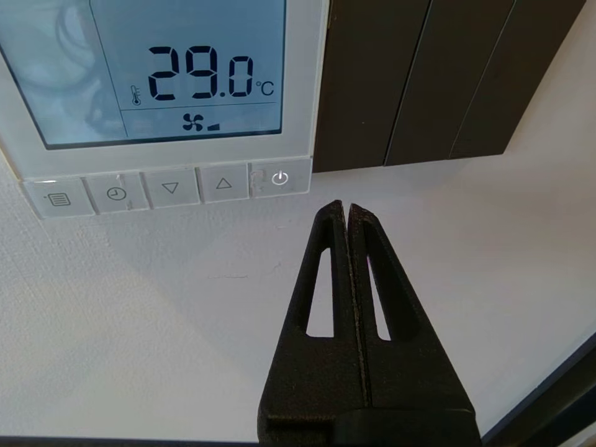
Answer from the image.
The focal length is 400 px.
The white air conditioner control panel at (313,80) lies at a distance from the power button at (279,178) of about 3.6cm.
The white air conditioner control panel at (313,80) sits 12.0cm from the camera.
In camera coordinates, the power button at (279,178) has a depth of 14.1cm.
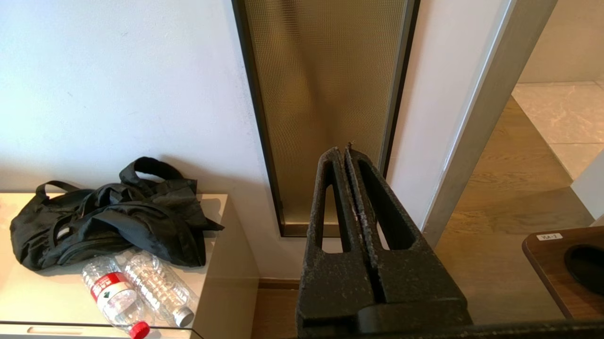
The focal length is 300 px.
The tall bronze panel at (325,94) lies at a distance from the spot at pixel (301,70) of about 6.3cm.
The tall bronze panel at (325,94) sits 54.5cm from the camera.
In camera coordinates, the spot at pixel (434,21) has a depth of 40.8cm.
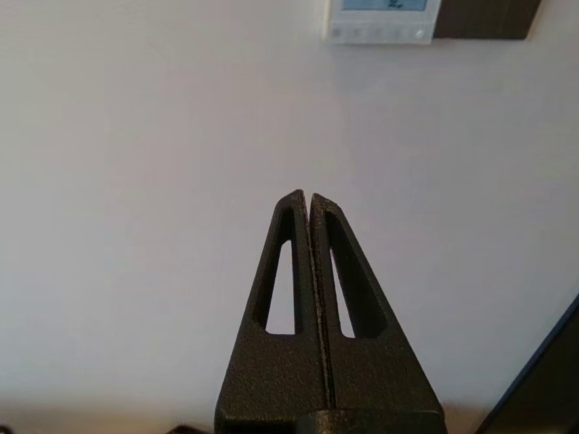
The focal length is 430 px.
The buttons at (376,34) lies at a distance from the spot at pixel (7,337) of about 57.1cm.
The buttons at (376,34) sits 35.6cm from the camera.
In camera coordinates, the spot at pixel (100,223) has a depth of 45.0cm.
